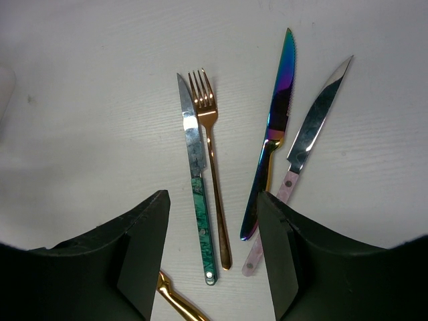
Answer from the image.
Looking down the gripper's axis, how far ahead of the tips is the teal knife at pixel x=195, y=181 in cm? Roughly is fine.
about 9 cm
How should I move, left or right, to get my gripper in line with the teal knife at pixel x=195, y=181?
left
